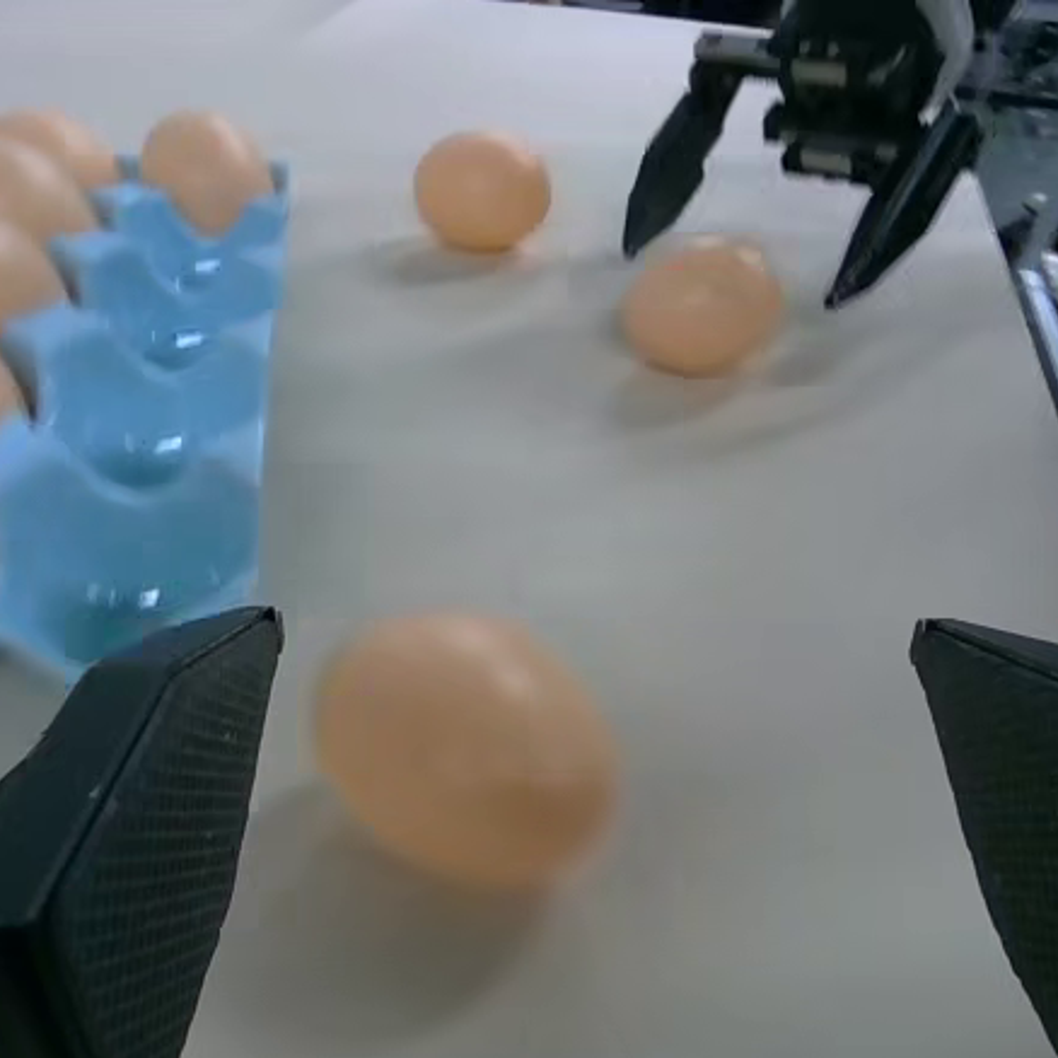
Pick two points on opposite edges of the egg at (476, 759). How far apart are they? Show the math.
Physical size ≈ 4.7 cm
Opposite edges: (370, 626), (564, 869)
Size in the image = √((564 - 370)² + (869 - 626)²) = 311 px
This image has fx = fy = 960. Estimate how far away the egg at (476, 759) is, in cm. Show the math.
Depth = focal length × physical size / size in the image = 960 × 4.7 / 311 = 14.5 cm
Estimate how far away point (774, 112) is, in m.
0.32
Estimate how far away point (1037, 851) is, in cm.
7.9
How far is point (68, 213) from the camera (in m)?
0.26
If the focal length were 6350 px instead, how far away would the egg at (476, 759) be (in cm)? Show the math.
Depth = focal length × physical size / size in the image = 6350 × 4.7 / 311 = 96.0 cm
